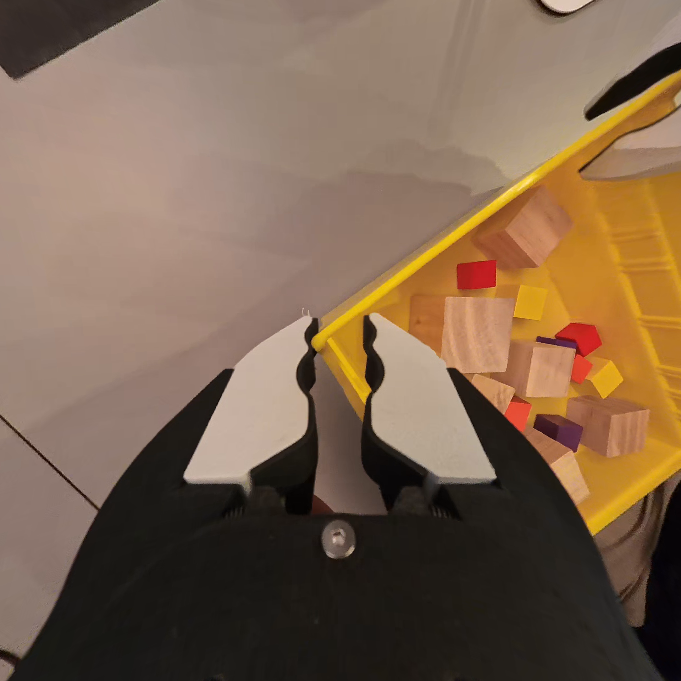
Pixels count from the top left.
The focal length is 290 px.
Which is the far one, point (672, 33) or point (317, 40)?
point (317, 40)

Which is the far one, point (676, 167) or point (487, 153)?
point (487, 153)

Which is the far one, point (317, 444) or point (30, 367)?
point (30, 367)

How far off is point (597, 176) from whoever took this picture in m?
~0.155 meters

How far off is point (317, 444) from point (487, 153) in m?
~0.255 meters

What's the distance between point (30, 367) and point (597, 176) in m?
~0.369 meters

